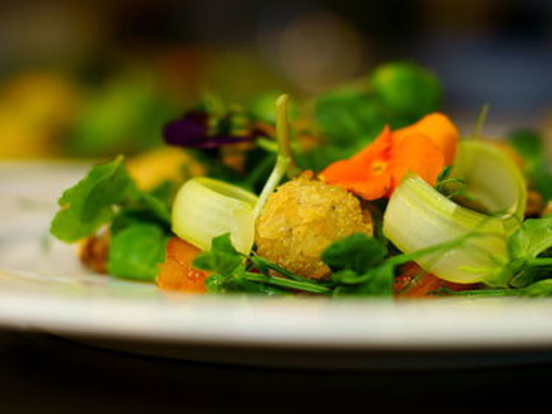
Next, the distance between the diced vegetable piece at pixel (180, 268) and the orange flower-like garnish at pixel (398, 158). Reply in plain English.
=> A straight line from the diced vegetable piece at pixel (180, 268) to the orange flower-like garnish at pixel (398, 158) would be 2.6 inches long.
Estimate the physical length of the orange flower-like garnish at pixel (398, 158) from the picture. Reply in plain English.
=> At its longest, the orange flower-like garnish at pixel (398, 158) measures roughly 1.5 inches.
Give me the width of the breaded fritter, please. Reply in plain English.
=> The span of the breaded fritter from edge to edge is 1.1 inches.
Judging by the image, how wide do you think the diced vegetable piece at pixel (180, 268) is? Reply in plain English.
=> The diced vegetable piece at pixel (180, 268) is approximately 0.6 inches in width.
Distance between the leafy garnish at pixel (94, 201) and the served food on plate at pixel (372, 206) please
Reply in plain English.
=> The leafy garnish at pixel (94, 201) and the served food on plate at pixel (372, 206) sit about 3.5 inches from each other.
What's the z-distance of the breaded fritter from the camera? Reply in plain English.
=> The breaded fritter lies at roughly 14.0 inches from the camera.
